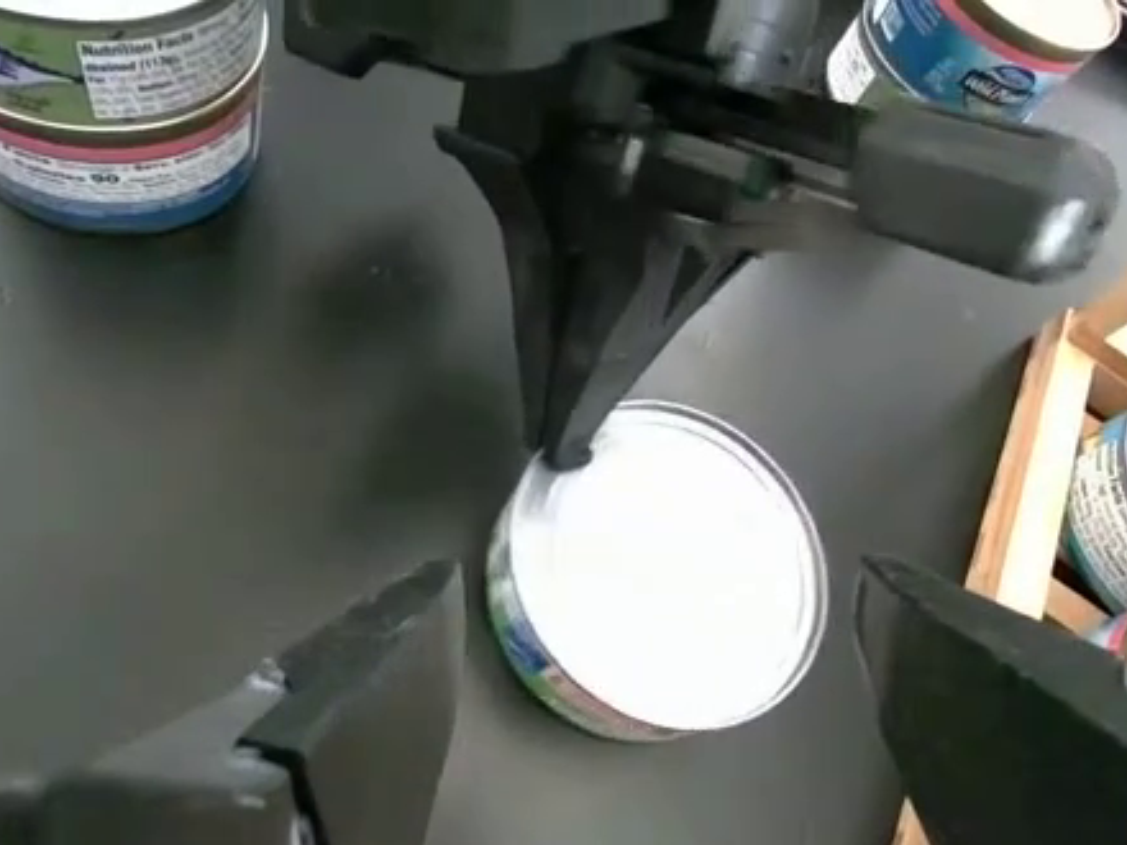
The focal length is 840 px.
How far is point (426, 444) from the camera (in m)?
0.24
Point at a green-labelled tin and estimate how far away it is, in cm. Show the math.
Pixel: (664, 569)
Edges: (514, 673), (797, 492)
Size in the image = √((797 - 514)² + (673 - 492)²) = 336 px
Actual size ≈ 9.2 cm
Depth = focal length × actual size / size in the image = 840 × 9.2 / 336 = 23.0 cm
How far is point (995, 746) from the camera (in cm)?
7.5
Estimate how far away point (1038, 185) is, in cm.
12.8
